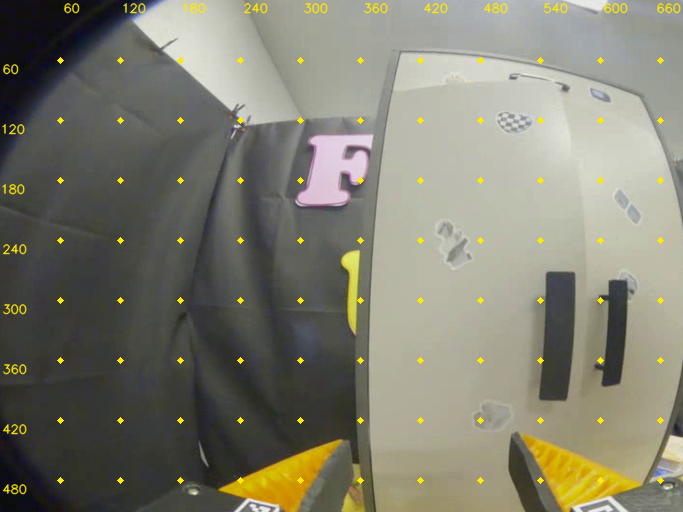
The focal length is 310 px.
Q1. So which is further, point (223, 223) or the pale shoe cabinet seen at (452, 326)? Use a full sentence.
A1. Comparing the pale shoe cabinet seen at (452, 326) and point (223, 223), the more distant object is point (223, 223).

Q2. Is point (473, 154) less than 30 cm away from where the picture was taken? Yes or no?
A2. No.

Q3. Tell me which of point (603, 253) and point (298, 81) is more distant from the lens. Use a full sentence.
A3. In this photo, of point (603, 253) and point (298, 81), the more distant one is point (298, 81).

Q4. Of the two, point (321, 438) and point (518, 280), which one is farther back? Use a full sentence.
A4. Of the two, point (321, 438) and point (518, 280), the farther is point (321, 438).

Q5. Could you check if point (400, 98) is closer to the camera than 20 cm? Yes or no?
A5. No.

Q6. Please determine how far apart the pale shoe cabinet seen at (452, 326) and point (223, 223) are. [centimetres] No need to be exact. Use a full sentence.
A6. The vector from the pale shoe cabinet seen at (452, 326) to point (223, 223) has a length of 89 cm.

